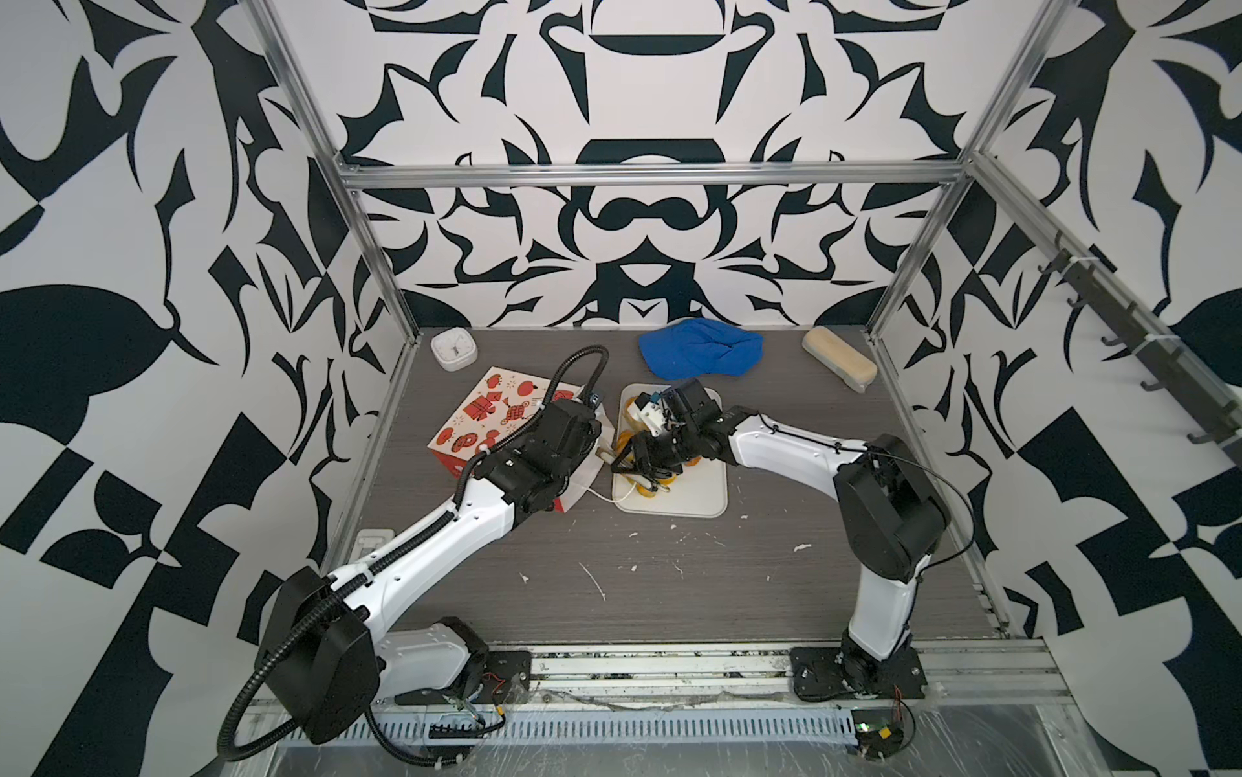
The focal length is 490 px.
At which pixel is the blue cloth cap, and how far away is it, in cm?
(696, 347), 113.9 cm
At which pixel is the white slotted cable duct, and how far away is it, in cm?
(756, 726), 71.4 cm
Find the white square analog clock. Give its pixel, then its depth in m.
(455, 349), 1.149 m
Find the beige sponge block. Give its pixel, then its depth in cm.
(854, 368), 111.7 cm
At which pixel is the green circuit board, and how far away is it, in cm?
(875, 728), 71.8 cm
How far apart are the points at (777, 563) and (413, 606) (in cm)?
62.6
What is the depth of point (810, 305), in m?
1.23
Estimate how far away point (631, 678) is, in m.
0.76
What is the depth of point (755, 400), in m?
1.11
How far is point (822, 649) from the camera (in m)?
0.77
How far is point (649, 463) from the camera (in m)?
0.78
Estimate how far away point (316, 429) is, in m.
0.91
